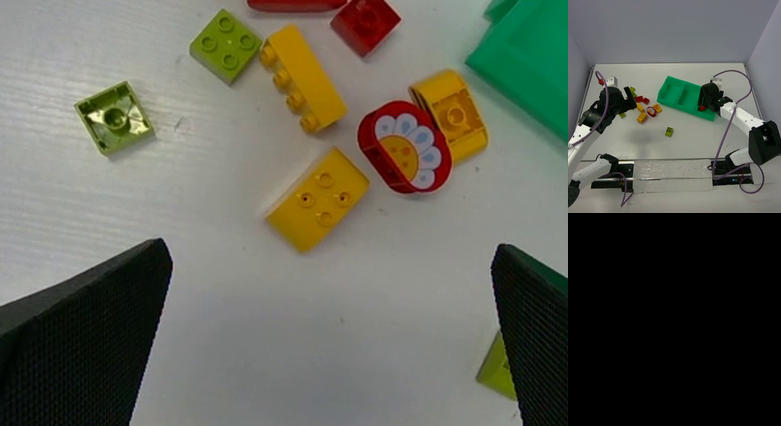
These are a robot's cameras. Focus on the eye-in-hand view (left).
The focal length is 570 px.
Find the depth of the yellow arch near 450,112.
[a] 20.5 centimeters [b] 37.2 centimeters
[b]
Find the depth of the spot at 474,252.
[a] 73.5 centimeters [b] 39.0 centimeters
[b]
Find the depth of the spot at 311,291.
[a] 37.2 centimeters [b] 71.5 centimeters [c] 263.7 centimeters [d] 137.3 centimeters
[a]
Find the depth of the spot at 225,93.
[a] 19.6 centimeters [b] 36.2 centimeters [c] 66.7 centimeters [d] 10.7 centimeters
[b]
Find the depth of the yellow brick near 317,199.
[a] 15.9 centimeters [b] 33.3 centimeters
[b]
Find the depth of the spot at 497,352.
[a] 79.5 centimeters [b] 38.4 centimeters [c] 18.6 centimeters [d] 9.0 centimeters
[b]
